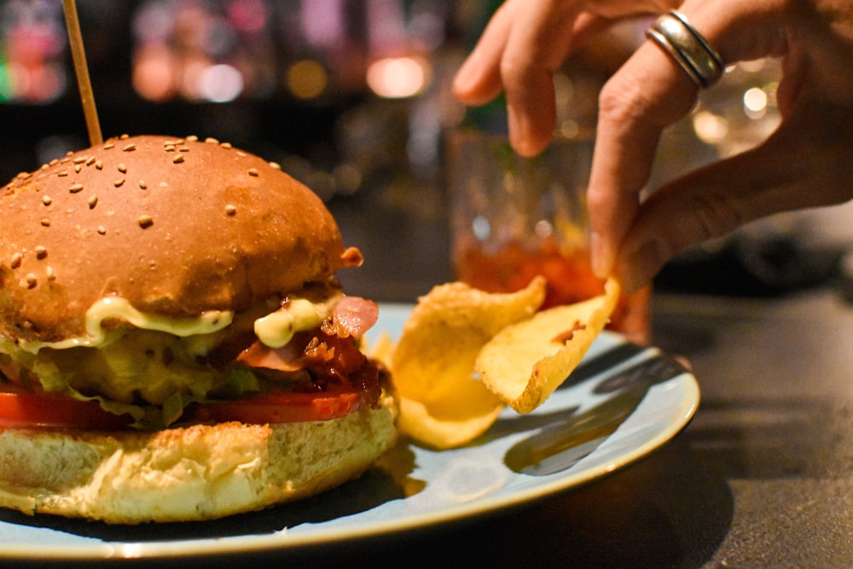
- From this vantage point, how far off is the silver ring at (x=687, y=49) in inches? Number only.
= 11.2
- From this vantage point, how far off is the tomato slice at (x=287, y=407) in inches? Number only.
= 10.9
- From this vantage point, how far off is the curled potato chip at (x=452, y=359) in inches? Number only.
= 13.3
- From this vantage point, how far off is the surface at (x=208, y=196) in inches? Number only.
= 11.1
- From this vantage point, how far off is the surface at (x=253, y=209) in inches? Number only.
= 11.2
- From this vantage point, how far off is the surface at (x=298, y=430) in inches? Number only.
= 10.9
- How far off is the silver ring at (x=687, y=49) from the surface at (x=253, y=209) in inches? Number only.
= 4.2
- Next, the distance between the tomato slice at (x=287, y=407) and the curled potato chip at (x=452, y=359). In inches, please. Number only.
= 2.8
